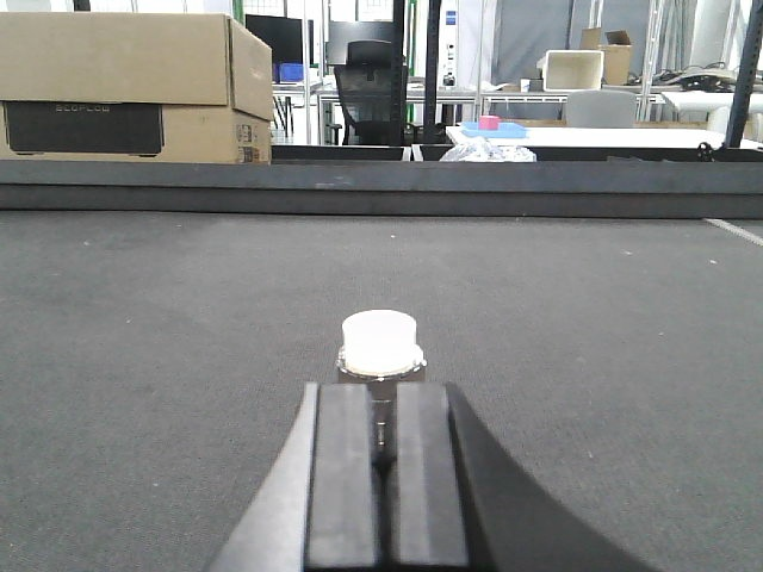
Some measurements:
How wide do my fingers need to spread to hold the white-capped valve located at (378, 344), in mm?
About 42 millimeters.

depth from camera for the conveyor located at (156, 321)
(in mm)
About 563 millimeters.

between the closed cardboard box located at (119, 84) and the white-capped valve located at (378, 344) which is further from camera
The closed cardboard box.

